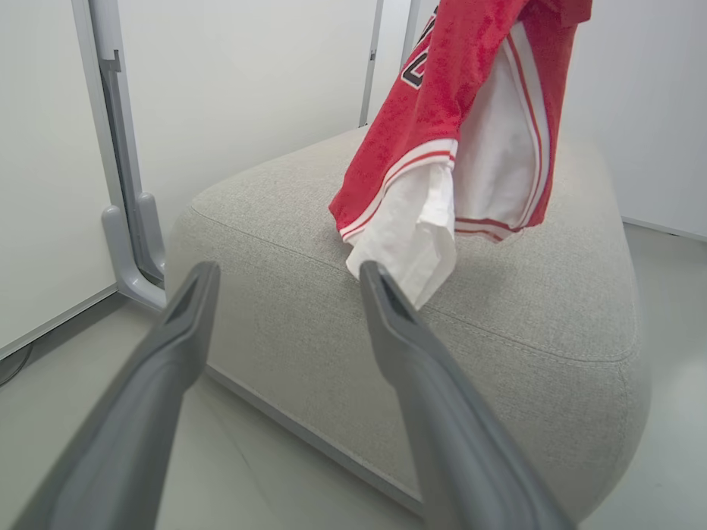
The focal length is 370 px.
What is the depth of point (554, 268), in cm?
35.0
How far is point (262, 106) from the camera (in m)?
0.963
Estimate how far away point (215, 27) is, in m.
0.753
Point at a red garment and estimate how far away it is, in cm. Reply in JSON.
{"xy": [511, 15], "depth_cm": 21.3}
